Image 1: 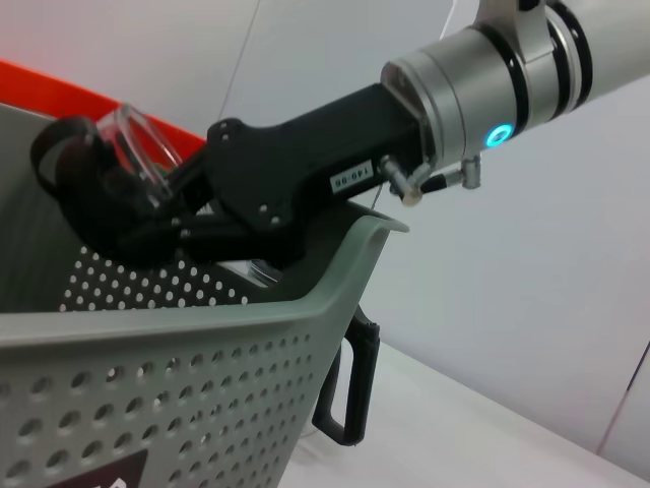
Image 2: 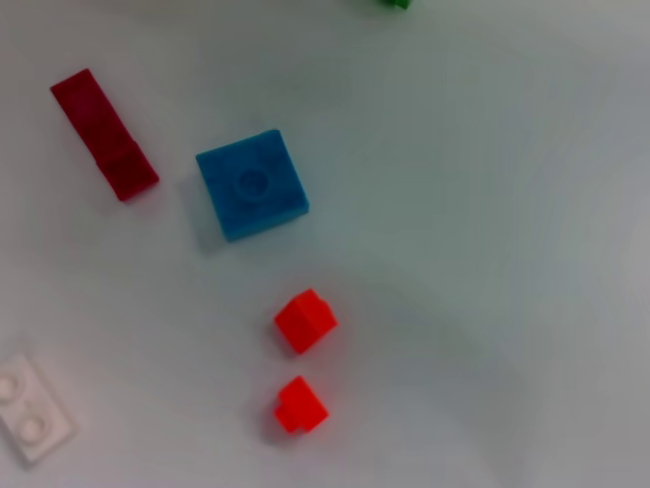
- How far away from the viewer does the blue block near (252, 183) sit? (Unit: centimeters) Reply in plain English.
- Seen from the camera, the blue block near (252, 183) lies at a depth of 22.2 centimeters.
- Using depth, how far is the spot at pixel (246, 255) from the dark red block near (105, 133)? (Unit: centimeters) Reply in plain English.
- The spot at pixel (246, 255) and the dark red block near (105, 133) are 6.7 centimeters apart.
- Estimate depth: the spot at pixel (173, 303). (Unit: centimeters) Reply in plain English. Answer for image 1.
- The camera is separated from the spot at pixel (173, 303) by 37.3 centimeters.
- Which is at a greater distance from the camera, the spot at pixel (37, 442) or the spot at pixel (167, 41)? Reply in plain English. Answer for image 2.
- Depth comparison of the spot at pixel (37, 442) and the spot at pixel (167, 41): the farther is the spot at pixel (167, 41).
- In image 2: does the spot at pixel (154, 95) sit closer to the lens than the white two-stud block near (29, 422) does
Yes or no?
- No.
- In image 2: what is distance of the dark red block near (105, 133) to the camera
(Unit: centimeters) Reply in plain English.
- The photo places the dark red block near (105, 133) at a depth of 22.6 centimeters.
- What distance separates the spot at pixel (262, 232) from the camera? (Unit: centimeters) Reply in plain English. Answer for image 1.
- The camera is separated from the spot at pixel (262, 232) by 26.6 centimeters.
